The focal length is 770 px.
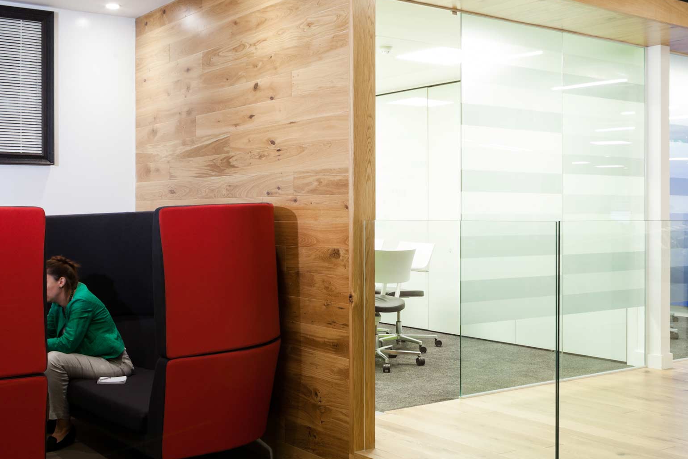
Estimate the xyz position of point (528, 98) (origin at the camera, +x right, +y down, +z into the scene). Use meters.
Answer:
(1.31, -0.93, 5.38)

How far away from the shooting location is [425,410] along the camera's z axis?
4.12 meters

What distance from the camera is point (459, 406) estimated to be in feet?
12.2

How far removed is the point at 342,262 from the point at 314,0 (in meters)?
1.33

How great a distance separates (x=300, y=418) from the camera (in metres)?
3.99

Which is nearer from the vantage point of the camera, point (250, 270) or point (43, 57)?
point (250, 270)

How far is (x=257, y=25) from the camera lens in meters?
4.34

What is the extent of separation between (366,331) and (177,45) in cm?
256

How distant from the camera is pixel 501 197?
5.26 metres

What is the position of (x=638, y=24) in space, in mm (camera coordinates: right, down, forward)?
(2117, -1470, 5429)

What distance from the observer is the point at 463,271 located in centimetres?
356

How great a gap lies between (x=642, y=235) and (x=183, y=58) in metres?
3.17

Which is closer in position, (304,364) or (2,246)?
(2,246)

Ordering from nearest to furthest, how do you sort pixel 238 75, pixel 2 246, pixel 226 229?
pixel 2 246 → pixel 226 229 → pixel 238 75

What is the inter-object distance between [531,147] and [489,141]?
413mm

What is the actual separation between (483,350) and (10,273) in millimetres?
2066

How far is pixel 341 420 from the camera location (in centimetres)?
369

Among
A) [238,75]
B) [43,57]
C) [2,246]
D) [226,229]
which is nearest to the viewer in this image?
[2,246]

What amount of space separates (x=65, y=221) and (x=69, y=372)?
38.9 inches

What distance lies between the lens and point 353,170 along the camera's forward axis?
3624 millimetres

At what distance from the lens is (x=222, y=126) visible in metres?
4.65

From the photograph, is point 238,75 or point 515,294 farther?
point 238,75

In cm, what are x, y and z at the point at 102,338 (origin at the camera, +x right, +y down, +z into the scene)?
(-137, 62, 442)
